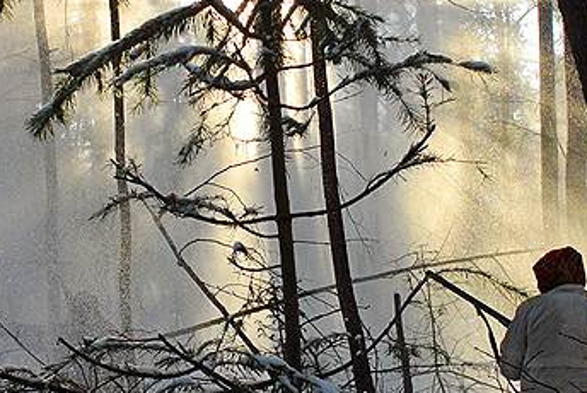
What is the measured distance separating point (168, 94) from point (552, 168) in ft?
77.3

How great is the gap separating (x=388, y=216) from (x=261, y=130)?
3520cm

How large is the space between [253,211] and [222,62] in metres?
0.44

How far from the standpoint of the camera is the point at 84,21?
1016 inches

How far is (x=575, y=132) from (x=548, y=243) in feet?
7.41

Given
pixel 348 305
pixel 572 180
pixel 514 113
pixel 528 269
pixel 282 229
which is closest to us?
pixel 282 229

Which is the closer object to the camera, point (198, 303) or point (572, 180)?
point (572, 180)

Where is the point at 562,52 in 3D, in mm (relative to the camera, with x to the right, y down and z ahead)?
(6322, -3331, 20632)

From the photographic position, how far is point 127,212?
9032mm

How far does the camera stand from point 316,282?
1224 inches

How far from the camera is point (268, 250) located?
3505cm

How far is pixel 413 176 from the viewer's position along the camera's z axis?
117ft

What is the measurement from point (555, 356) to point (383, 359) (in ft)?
29.4

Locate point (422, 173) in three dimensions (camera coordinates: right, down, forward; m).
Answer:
(5.38, -0.88, 35.85)

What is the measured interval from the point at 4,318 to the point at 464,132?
18537 millimetres

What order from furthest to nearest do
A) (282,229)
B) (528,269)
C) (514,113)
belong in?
(514,113), (528,269), (282,229)

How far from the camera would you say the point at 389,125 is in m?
44.0

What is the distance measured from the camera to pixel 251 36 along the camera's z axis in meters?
2.24

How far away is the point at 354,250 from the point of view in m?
33.0

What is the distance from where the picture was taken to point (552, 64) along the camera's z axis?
17043mm

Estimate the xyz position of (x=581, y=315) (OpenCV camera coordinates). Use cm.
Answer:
(169, 70, 496)

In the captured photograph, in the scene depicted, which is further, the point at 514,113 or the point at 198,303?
the point at 514,113
